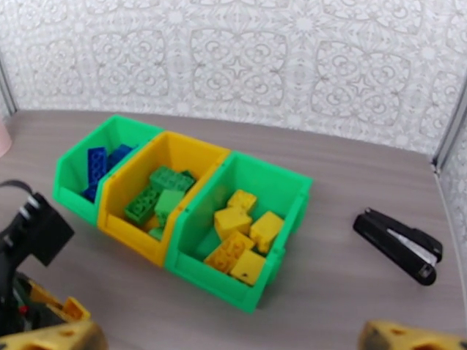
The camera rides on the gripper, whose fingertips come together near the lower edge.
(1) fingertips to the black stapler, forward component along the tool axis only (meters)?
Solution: 0.230 metres.
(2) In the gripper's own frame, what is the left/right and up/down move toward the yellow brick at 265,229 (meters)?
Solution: Right: 0.037 metres, down: 0.137 metres.
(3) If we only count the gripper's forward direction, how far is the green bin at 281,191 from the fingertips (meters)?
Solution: 0.316 metres.
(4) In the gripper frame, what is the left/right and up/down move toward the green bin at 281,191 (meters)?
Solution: Right: 0.062 metres, down: 0.107 metres.
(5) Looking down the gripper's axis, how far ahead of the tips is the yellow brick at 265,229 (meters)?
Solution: 0.268 metres.
